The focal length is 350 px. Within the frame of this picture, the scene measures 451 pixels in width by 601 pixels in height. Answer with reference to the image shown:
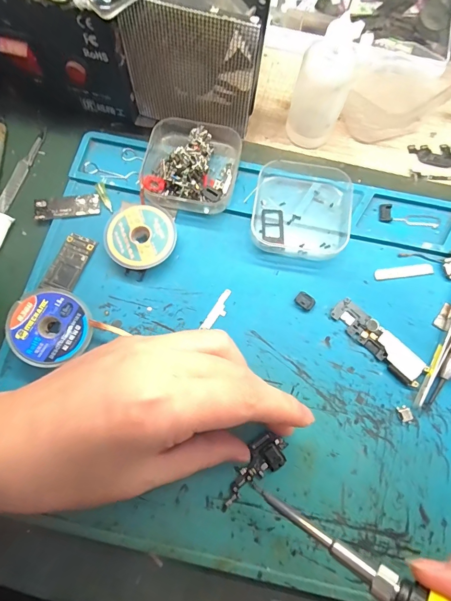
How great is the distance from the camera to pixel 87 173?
9.89 inches

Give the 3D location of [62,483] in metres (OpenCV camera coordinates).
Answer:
(-0.067, 0.075, 0.144)

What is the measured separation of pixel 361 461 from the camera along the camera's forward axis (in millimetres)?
203

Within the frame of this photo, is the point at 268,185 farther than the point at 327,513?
Yes

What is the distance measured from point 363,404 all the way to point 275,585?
4.23 inches

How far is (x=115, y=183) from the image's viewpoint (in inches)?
9.76

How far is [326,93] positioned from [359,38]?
4.38 inches

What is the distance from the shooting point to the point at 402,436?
0.207 meters

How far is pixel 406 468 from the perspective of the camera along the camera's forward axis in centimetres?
20.2

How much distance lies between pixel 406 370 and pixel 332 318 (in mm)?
53

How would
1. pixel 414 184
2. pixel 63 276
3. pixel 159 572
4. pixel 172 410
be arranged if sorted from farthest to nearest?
pixel 414 184 → pixel 63 276 → pixel 159 572 → pixel 172 410

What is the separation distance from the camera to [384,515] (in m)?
0.196

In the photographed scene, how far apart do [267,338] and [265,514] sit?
0.322 ft

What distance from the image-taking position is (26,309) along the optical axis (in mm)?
206

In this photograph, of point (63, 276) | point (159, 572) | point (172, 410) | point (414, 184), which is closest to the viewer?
point (172, 410)

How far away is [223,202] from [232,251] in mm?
34

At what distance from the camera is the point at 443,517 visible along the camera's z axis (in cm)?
19.5

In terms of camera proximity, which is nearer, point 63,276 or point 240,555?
point 240,555

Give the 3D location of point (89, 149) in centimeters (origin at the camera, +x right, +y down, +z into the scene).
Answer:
(-9.8, -10.9, 25.5)

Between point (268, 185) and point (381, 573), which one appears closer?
point (381, 573)

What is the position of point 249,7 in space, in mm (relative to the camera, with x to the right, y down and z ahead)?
(13, -159, 191)

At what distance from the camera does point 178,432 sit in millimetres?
142

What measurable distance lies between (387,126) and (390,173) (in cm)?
4.1
